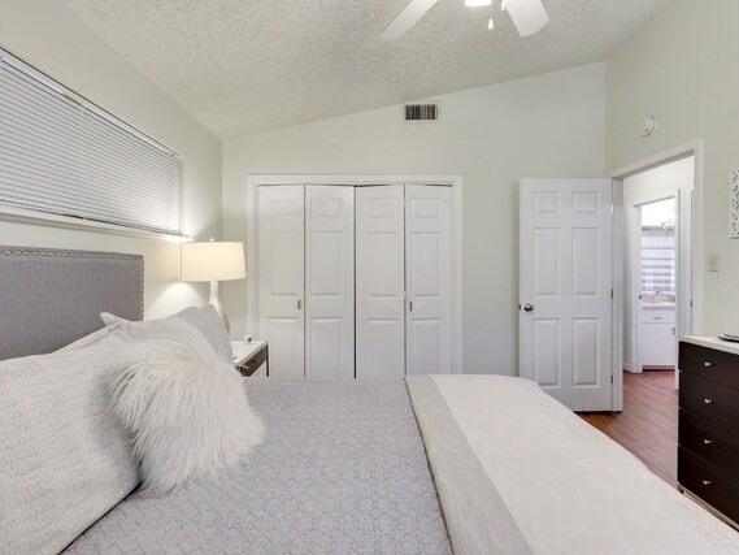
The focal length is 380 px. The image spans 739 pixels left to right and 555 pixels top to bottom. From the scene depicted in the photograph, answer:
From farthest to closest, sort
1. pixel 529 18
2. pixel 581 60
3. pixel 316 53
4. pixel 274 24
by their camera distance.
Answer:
1. pixel 581 60
2. pixel 316 53
3. pixel 274 24
4. pixel 529 18

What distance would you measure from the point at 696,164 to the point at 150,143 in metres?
3.32

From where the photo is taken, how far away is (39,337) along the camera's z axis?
1302mm

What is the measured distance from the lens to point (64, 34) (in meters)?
1.57

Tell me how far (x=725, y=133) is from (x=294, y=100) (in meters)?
2.76

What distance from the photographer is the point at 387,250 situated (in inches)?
135

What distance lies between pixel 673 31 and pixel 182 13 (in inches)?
121

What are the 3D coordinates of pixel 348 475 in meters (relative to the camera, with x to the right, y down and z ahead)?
(-0.06, 0.54, 1.05)

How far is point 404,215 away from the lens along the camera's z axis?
3413 mm

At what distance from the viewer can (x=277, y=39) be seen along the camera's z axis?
2.16m

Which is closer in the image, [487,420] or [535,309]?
[487,420]

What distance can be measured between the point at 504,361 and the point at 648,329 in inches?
102

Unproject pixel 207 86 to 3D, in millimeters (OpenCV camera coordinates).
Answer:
(-1053, -1238, 2444)

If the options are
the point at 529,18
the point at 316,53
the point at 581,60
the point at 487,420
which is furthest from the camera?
the point at 581,60

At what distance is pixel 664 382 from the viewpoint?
420cm

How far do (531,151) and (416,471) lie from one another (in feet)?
10.3

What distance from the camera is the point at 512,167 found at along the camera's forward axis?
3403mm

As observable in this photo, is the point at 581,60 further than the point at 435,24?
Yes

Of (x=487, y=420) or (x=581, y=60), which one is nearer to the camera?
(x=487, y=420)

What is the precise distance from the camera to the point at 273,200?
3.41 metres

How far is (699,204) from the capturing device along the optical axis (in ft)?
7.78

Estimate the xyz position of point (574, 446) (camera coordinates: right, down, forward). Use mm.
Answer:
(619, 510, 1157)

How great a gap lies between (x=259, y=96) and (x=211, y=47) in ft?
2.22
